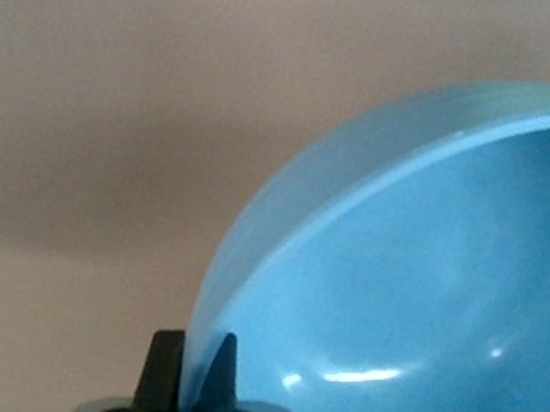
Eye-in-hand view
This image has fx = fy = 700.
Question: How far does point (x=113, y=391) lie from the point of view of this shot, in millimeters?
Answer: 373

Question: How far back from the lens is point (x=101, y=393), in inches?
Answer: 14.7

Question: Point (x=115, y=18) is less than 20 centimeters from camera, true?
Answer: no

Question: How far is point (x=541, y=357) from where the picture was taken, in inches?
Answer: 7.8

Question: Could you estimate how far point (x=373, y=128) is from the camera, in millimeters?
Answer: 136

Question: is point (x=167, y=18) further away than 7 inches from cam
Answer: yes

